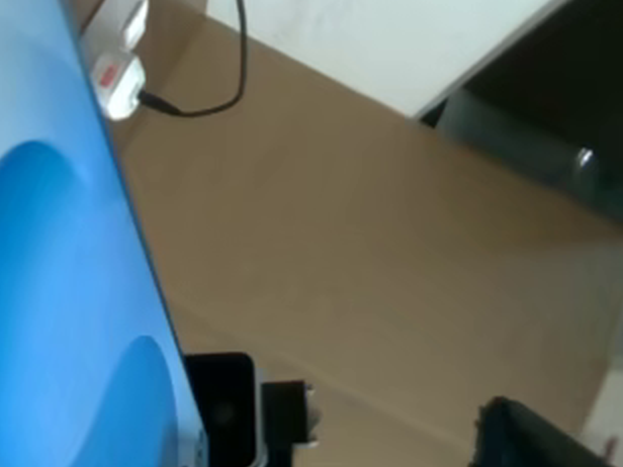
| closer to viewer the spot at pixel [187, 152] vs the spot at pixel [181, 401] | the spot at pixel [181, 401] |
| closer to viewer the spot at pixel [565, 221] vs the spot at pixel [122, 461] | the spot at pixel [122, 461] |
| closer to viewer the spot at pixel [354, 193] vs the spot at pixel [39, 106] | the spot at pixel [39, 106] |
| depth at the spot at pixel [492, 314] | 102.2 centimeters |
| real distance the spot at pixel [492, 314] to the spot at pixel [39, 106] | 100.0 centimeters |
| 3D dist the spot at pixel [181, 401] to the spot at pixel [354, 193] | 86.1 centimeters |
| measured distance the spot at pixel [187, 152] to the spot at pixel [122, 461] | 87.5 centimeters |
